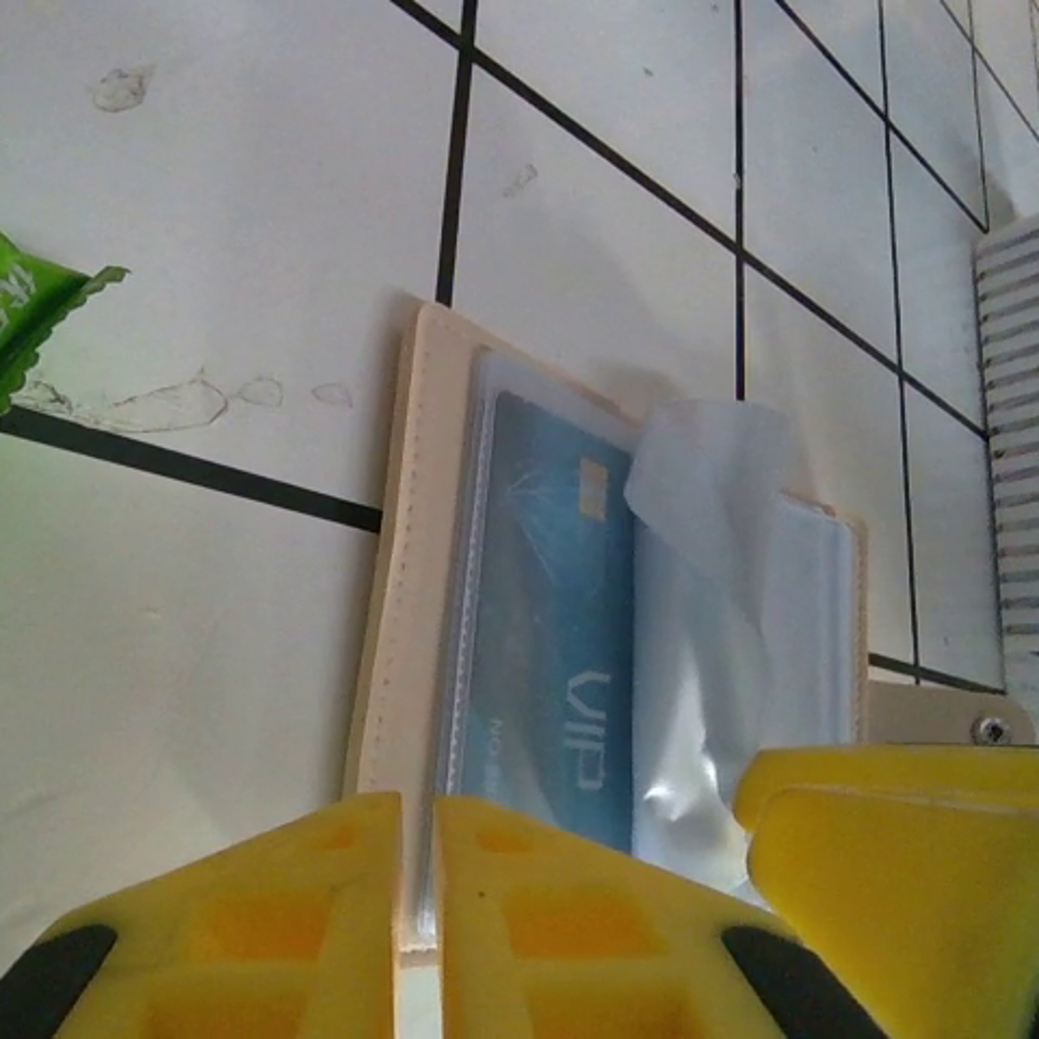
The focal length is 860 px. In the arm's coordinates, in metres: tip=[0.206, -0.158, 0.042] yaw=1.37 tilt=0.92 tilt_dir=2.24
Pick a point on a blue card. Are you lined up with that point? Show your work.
Blue card: at (548, 628)
Spot straight below the gripper: (254, 805)
Offset right in the picture ~ 0.053 m
Offset up in the picture ~ 0.027 m
Picture right, in the arm's axes = (cos(yaw), sin(yaw)) = (cos(1.37), sin(1.37)) = (0.199, 0.980)
Picture up, in the arm's axes = (-sin(yaw), cos(yaw)) = (-0.980, 0.199)
Move = offset right * picture right + offset up * picture up = 0.053 * (0.199, 0.980) + 0.027 * (-0.980, 0.199) = (-0.016, 0.057) m
New position = tip + move = (0.206, -0.158) + (-0.016, 0.057) = (0.190, -0.101) m
Length of the move = sqrt((-0.016)**2 + 0.057**2) = 0.059 m
Lined up (within 0.02 m)? 0.059 >= 0.02, so no
